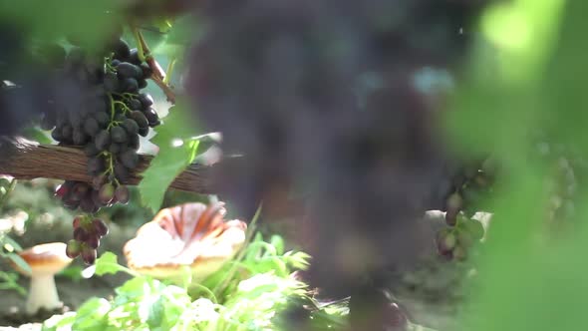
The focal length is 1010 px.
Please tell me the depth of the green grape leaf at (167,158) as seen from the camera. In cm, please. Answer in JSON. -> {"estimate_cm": 111.1}
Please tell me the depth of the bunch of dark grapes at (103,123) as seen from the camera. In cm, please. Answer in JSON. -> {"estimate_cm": 121.6}
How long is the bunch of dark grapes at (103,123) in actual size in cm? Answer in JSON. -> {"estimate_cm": 26.9}
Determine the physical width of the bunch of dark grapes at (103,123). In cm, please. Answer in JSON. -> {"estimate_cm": 13.9}
